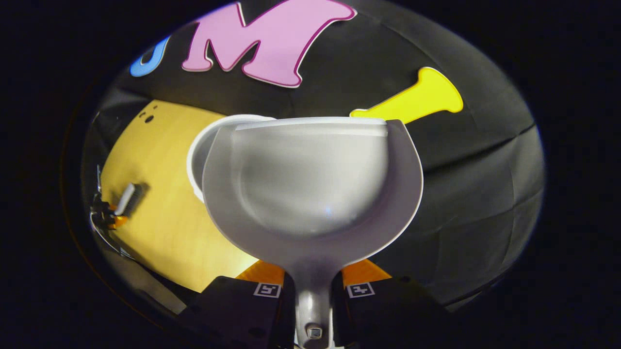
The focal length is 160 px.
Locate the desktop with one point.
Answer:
(170, 228)

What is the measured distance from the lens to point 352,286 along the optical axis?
0.066 m

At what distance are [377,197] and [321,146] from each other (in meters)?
0.088

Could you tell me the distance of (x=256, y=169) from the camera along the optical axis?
0.169 meters

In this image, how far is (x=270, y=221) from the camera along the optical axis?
6.02 inches

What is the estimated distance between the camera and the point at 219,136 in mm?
153

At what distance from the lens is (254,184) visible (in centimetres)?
16.5

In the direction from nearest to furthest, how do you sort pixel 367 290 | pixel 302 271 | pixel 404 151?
1. pixel 367 290
2. pixel 302 271
3. pixel 404 151

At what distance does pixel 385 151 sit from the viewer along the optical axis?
0.163 m

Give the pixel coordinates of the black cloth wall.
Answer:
(466, 184)

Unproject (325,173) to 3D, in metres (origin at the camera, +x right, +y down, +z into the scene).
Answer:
(0.015, -0.006, 0.165)

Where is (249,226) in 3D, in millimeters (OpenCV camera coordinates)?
(-60, 53, 137)

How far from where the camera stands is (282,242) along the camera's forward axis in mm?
134

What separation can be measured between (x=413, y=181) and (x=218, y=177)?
197 millimetres

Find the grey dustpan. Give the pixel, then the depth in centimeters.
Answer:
[310,184], 16.4 centimeters

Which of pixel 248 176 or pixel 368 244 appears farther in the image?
pixel 248 176

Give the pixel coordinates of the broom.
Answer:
(126, 198)

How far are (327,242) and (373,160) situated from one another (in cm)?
11.1

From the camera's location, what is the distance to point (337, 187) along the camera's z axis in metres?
0.162

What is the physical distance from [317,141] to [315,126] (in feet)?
0.061
